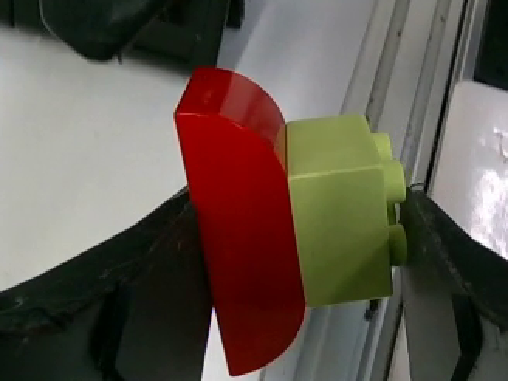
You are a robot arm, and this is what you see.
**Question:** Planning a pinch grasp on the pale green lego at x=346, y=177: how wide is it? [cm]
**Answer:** 2.4 centimetres.

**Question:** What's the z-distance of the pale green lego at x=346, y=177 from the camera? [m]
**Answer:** 0.120 metres.

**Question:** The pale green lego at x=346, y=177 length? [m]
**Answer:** 0.041 metres.

